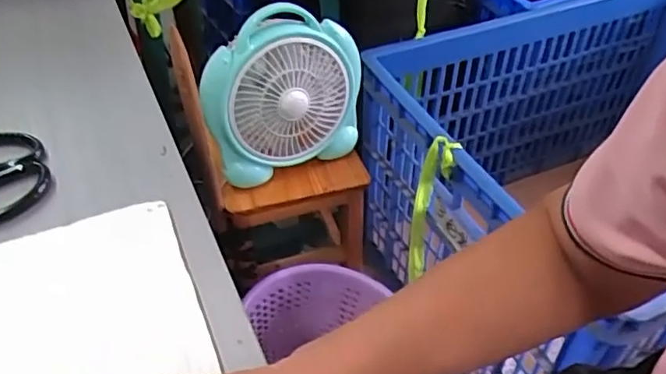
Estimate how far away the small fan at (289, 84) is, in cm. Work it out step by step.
Endpoints: (267, 4), (267, 181)
Real size: about 26.0 cm
Apparent size = 181 - 4 = 177 px
Focal length: about 590 px
Depth = focal length * real size / apparent size = 590 * 26.0 / 177 = 86.7 cm
